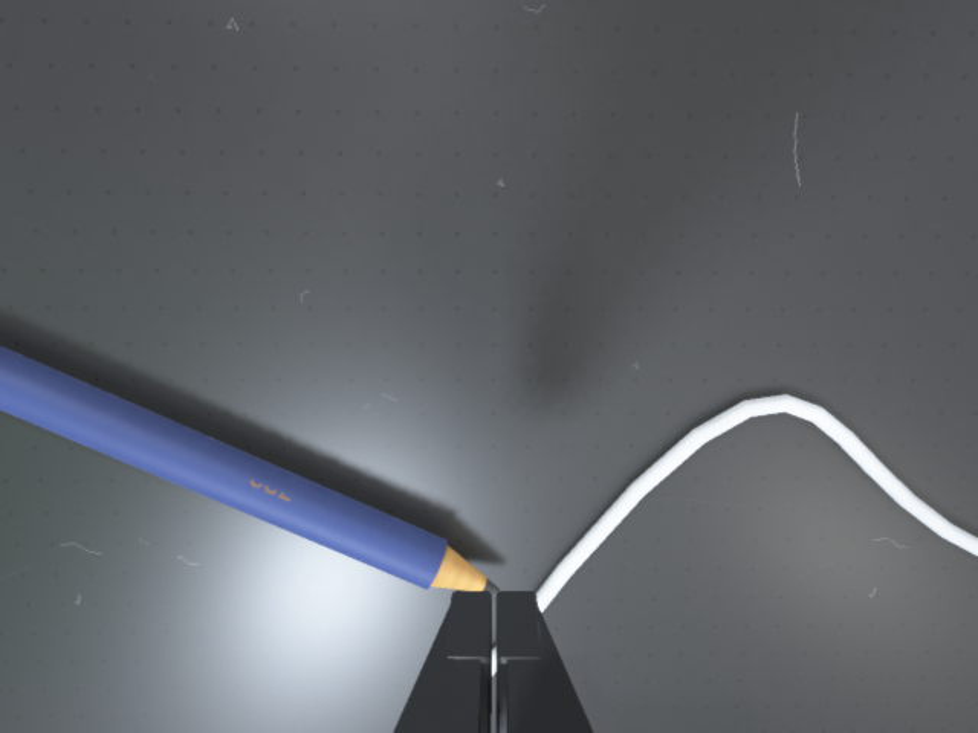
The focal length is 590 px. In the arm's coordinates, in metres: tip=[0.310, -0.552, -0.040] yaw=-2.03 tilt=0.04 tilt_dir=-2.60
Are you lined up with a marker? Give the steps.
Marker: pixel (229, 475)
Going straight down, the gripper lands at: (487, 501)
Gap right in the picture ≈ -0.056 m
Gap up in the picture ≈ 0.011 m
Picture right, in the arm's axes = (cos(yaw), sin(yaw)) = (cos(-2.03), sin(-2.03)) = (-0.443, -0.896)
Picture up, in the arm's axes = (-sin(yaw), cos(yaw)) = (0.896, -0.443)
Move = gap right · picture right + gap up · picture up = -0.056 · (-0.443, -0.896) + 0.011 · (0.896, -0.443) = (0.035, 0.045) m
Goal = tip + move = (0.310, -0.552) + (0.035, 0.045) = (0.345, -0.507) m
Length of the move = √(0.035² + 0.045²) = 0.057 m
Lined up (within 0.02 m)? 0.057 ≥ 0.02, so no
